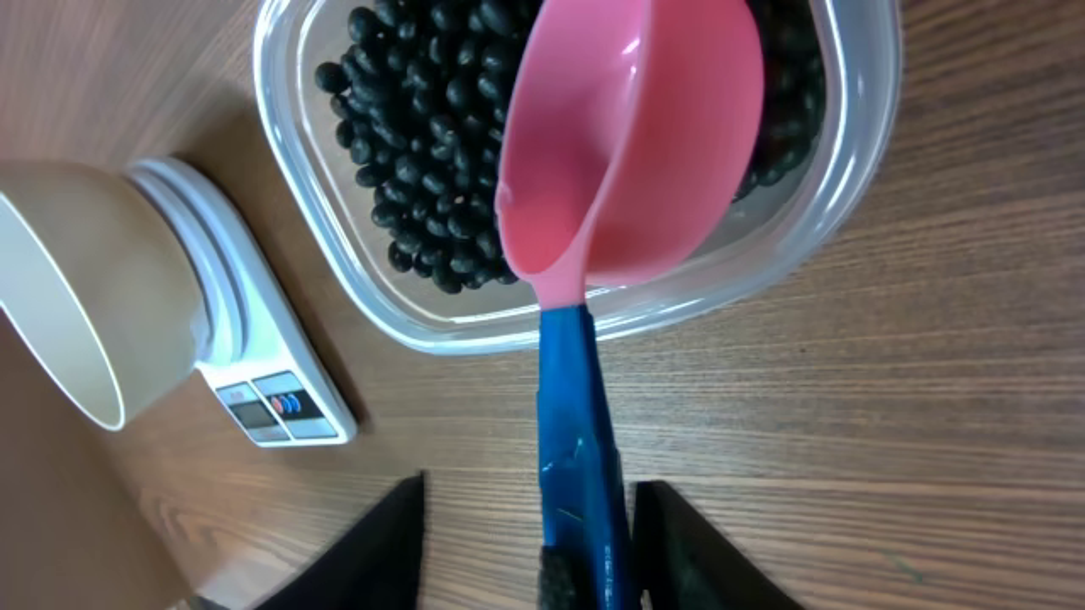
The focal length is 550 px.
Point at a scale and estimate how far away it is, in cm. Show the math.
Location: (258, 363)
Endpoints: (145, 160), (303, 444)
Size in the image = √((303 - 145)² + (444 - 160)²) = 325 px
Physical size ≈ 21.3 cm
Distance from the camera = focal length × physical size / size in the image = 550 × 21.3 / 325 = 36.0 cm
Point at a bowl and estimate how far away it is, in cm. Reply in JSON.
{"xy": [773, 227], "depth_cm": 10.4}
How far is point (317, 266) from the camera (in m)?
0.323
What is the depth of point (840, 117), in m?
0.089
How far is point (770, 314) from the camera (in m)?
0.185
